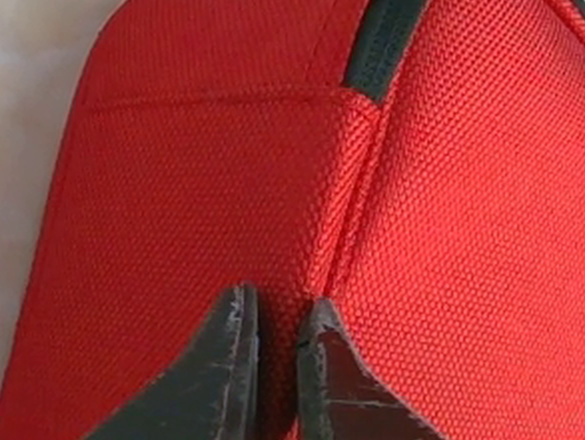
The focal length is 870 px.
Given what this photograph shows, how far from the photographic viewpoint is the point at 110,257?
175 mm

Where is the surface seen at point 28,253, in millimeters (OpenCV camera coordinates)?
(-62, 8, 201)

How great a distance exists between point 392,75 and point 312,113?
0.017 m

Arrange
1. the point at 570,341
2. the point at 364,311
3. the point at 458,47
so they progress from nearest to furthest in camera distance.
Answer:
1. the point at 364,311
2. the point at 458,47
3. the point at 570,341

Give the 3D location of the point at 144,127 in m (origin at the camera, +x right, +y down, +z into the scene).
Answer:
(-0.031, -0.019, 0.179)

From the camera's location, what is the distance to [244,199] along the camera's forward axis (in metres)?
0.155

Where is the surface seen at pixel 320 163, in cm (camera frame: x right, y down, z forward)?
(0.5, -1.0, 14.7)

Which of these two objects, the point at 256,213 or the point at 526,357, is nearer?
the point at 256,213

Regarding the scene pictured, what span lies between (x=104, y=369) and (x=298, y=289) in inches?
1.90

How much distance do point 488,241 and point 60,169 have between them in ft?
0.318

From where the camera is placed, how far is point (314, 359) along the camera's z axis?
111mm

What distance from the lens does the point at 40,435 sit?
0.177 m

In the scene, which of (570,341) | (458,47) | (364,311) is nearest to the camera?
(364,311)

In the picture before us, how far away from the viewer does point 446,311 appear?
0.164m

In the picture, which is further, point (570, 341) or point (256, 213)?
point (570, 341)

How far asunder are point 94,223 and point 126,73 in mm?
35

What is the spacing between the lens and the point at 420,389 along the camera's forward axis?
0.521ft

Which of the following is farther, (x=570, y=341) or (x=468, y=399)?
(x=570, y=341)

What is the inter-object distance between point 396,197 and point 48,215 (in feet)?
0.281

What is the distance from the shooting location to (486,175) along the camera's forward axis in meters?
0.174

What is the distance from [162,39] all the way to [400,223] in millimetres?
70

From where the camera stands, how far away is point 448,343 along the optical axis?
165mm

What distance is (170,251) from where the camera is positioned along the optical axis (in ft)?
0.537
